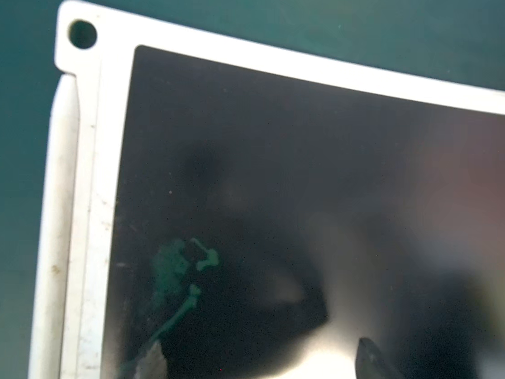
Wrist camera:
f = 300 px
Measure the gap from the fingertips to the green scribble at (180, 269). Measure in cm.
3.4

